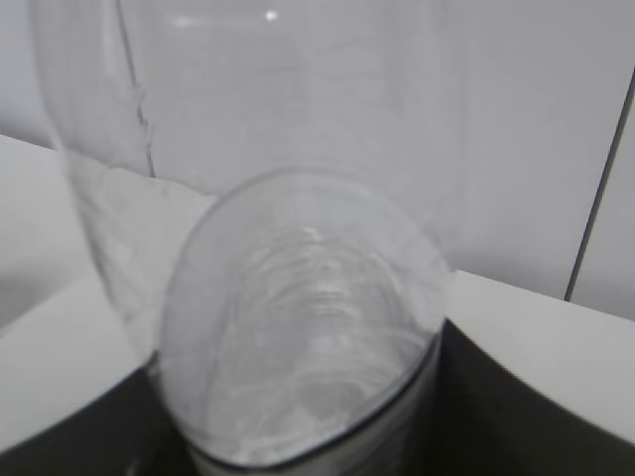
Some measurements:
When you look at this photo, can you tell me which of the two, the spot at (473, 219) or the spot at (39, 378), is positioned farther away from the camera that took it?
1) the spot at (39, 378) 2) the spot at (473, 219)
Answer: 2
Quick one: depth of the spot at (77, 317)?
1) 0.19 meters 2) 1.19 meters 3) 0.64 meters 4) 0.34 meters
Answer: 4
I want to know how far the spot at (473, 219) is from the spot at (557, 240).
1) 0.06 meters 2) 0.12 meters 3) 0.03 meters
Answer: 1
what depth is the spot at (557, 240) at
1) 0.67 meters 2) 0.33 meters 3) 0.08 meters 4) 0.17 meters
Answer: 2
